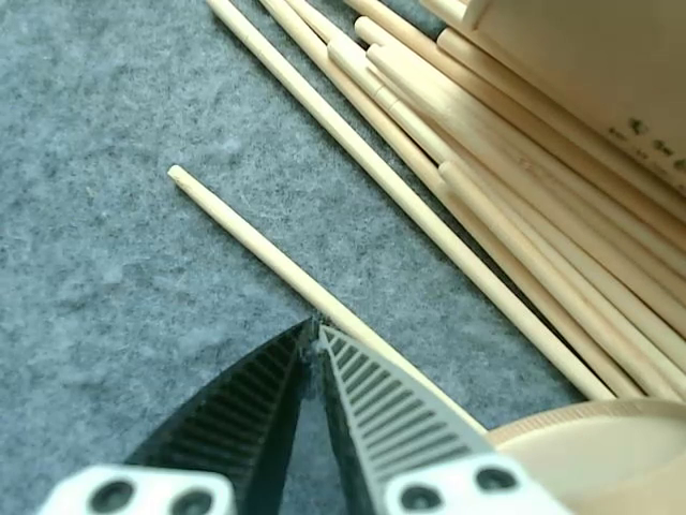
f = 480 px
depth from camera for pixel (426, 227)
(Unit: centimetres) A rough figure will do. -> 13 centimetres
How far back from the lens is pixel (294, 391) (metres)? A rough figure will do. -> 0.11 metres
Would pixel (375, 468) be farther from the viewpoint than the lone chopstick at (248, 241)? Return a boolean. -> False
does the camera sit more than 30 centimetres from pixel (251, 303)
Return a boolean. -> False
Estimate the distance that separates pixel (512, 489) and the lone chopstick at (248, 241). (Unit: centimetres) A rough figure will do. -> 9 centimetres
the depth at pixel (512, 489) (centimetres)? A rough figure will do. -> 7 centimetres
